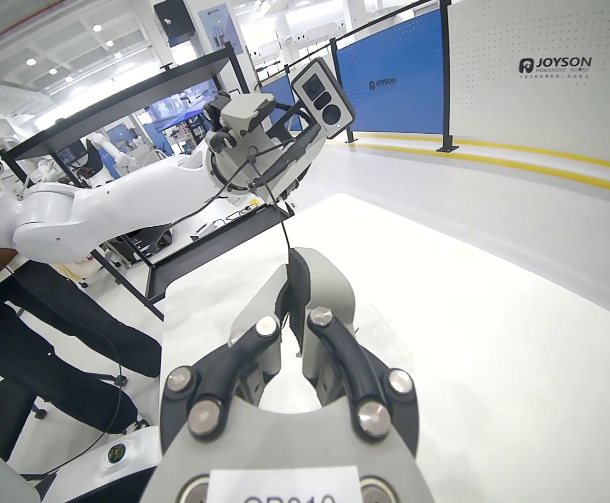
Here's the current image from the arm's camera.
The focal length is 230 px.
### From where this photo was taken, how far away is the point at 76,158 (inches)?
60.3 inches.

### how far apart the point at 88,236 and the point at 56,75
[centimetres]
455.3 centimetres.

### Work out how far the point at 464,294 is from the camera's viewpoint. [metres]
0.336 metres.

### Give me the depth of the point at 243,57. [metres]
1.840 metres.

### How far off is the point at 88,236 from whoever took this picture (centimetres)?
34.2 centimetres.

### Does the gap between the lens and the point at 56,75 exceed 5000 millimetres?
No.

